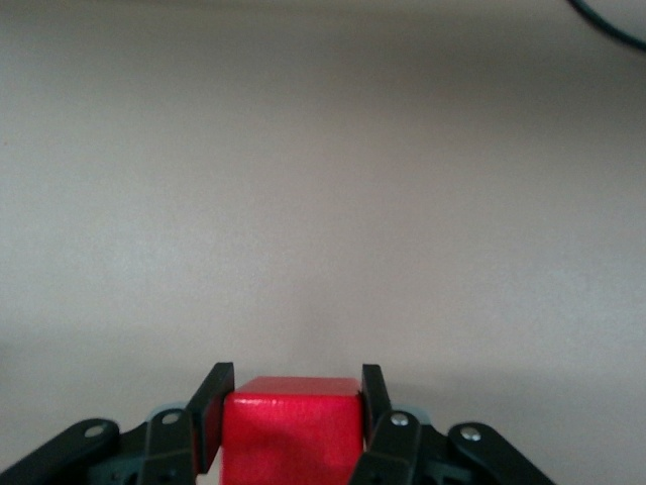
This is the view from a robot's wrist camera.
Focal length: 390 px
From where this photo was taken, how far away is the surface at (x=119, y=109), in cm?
28.6cm
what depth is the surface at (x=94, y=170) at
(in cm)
27.8cm
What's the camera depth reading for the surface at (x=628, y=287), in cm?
25.5cm
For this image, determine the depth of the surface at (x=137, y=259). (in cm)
26.5cm
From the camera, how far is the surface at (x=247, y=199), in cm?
27.1cm
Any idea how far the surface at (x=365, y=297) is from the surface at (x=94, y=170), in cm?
21.2cm
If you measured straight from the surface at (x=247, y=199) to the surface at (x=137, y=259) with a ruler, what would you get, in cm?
8.5cm
